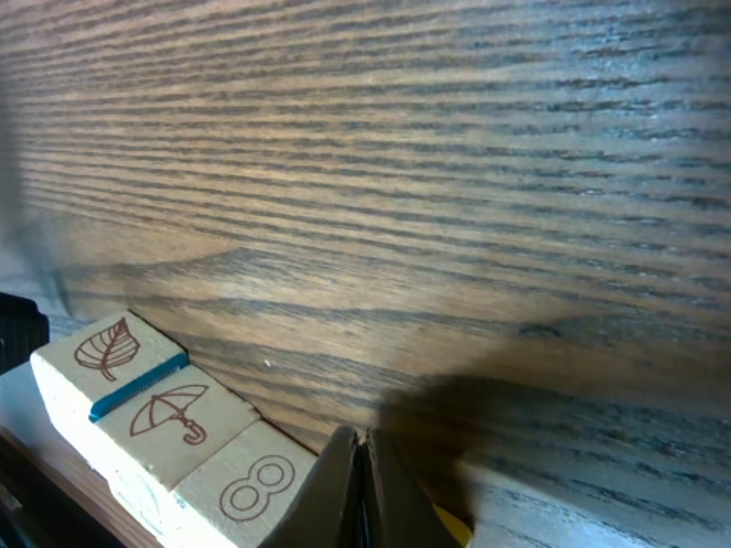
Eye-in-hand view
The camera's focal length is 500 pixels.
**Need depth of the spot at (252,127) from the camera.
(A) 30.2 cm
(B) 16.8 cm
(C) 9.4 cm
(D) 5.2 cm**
C

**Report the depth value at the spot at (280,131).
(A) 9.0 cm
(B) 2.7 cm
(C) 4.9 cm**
A

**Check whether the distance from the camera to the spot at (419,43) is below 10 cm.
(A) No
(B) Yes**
B

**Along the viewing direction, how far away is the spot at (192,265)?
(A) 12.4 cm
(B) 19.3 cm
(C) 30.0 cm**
A

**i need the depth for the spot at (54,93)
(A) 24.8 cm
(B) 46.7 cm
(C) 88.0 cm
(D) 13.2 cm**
D

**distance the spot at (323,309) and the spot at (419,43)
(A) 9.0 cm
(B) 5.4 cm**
B

